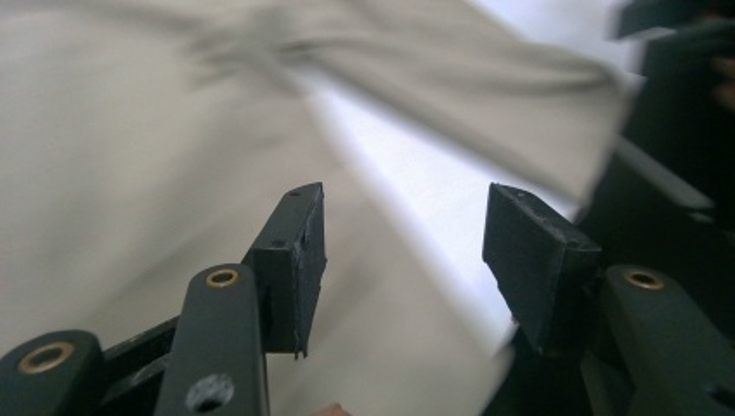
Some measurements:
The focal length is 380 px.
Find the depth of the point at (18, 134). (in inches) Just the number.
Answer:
6
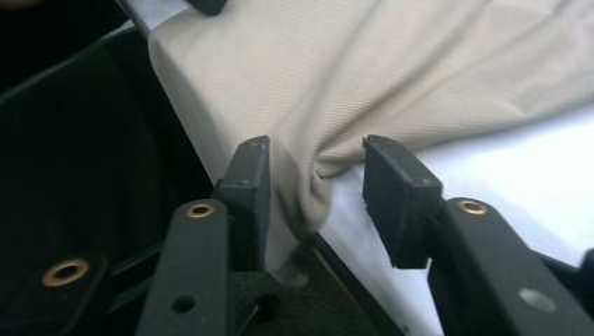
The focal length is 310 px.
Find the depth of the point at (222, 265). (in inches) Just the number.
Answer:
2
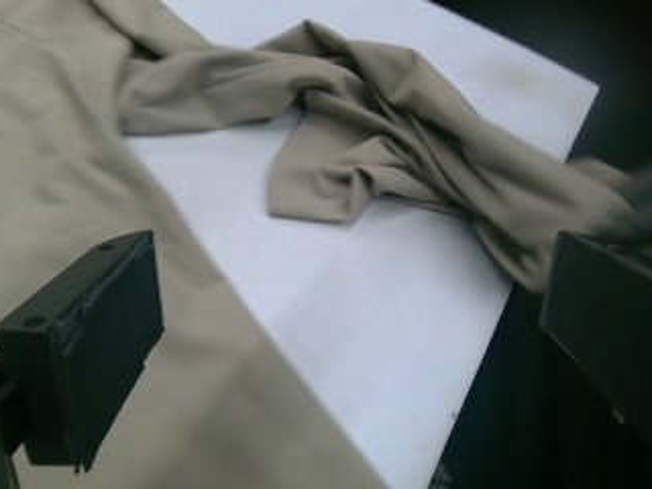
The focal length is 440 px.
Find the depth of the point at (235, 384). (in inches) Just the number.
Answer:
6
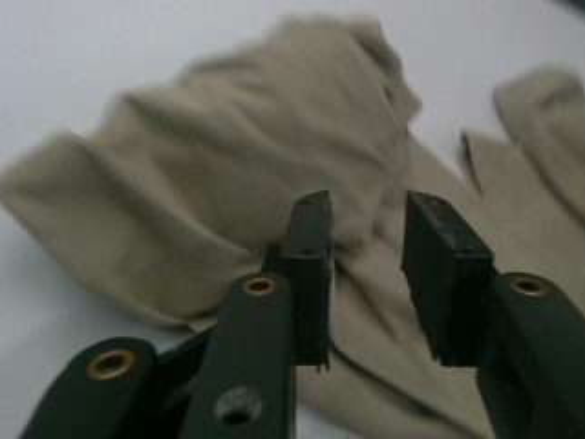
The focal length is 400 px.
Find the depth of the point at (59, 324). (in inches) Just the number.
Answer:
6
